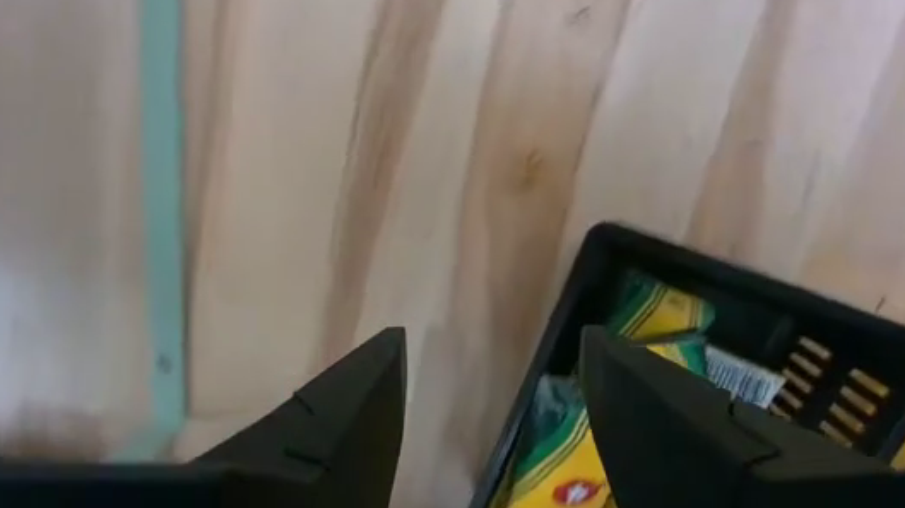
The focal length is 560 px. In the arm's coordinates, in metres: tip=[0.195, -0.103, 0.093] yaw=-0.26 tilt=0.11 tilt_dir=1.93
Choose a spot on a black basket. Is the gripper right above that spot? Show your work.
Black basket: at (869, 365)
Spot straight below the gripper: (491, 227)
Offset right in the image ≈ 0.118 m
Offset up in the image ≈ -0.033 m
Image right, in the arm's axes = (cos(yaw), sin(yaw)) = (cos(-0.26), sin(-0.26)) = (0.966, -0.257)
Image up, in the arm's axes = (-sin(yaw), cos(yaw)) = (0.257, 0.966)
Move = offset right × image right + offset up × image up = 0.118 × (0.966, -0.257) + (-0.033) × (0.257, 0.966) = (0.106, -0.062) m
New position = tip + move = (0.195, -0.103) + (0.106, -0.062) = (0.301, -0.165) m
Length of the move = √(0.106² + (-0.062)²) = 0.123 m
Lined up (within 0.02 m)? 0.123 ≥ 0.02, so no
